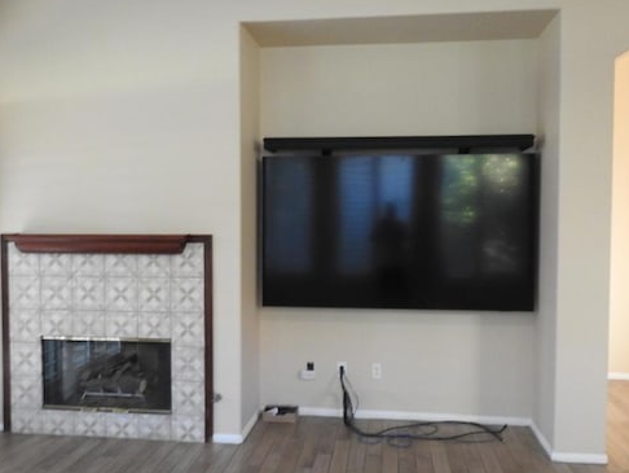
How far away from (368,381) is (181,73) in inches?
99.9

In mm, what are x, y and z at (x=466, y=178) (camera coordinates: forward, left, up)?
(3463, -1021, 391)

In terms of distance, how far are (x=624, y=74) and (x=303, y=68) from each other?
2943mm

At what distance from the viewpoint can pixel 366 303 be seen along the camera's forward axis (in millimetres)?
3591

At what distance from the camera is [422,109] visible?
3.72 metres

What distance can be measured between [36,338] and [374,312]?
2373mm

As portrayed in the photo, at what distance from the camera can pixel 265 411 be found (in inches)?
149

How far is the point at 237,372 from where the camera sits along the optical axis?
3407 mm

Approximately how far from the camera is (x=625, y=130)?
4.61 metres

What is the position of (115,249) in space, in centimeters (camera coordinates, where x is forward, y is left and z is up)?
(341, 132, -9)

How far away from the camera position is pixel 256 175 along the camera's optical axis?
12.4 feet

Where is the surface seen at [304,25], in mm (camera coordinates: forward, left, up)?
(3404, 64, 1392)

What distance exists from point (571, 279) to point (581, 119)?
0.96 metres

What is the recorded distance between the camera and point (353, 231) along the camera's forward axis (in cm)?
357

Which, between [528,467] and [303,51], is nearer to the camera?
[528,467]

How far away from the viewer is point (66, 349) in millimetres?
3581

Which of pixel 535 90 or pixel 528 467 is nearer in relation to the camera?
pixel 528 467

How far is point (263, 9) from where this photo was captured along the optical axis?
3346 millimetres

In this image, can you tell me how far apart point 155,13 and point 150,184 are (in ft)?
3.72

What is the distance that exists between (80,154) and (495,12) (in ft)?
9.37

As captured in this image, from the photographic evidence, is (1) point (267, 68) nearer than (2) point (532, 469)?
No
